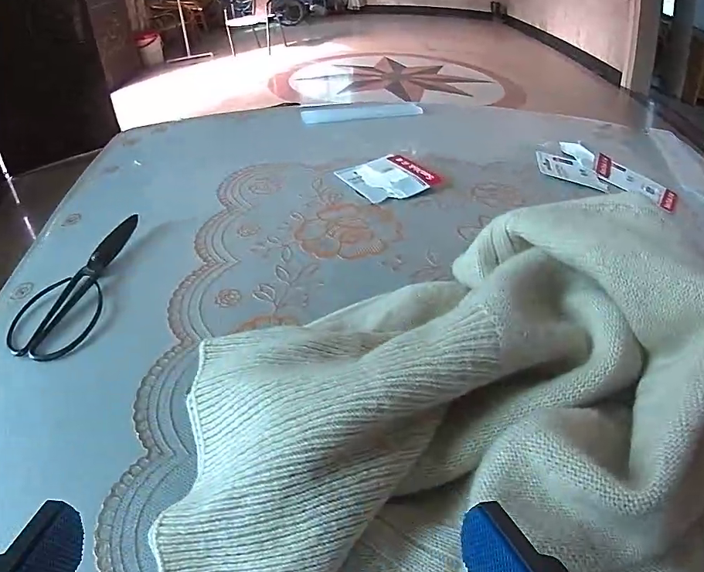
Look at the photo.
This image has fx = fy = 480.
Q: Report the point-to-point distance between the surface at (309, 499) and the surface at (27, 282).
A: It comes to 36.9 cm.
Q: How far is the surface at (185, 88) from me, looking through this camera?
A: 346.1 cm.
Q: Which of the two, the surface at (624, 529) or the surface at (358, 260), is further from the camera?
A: Probably the surface at (358, 260).
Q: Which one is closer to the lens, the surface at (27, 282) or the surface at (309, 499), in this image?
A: It looks like the surface at (309, 499) is nearer.
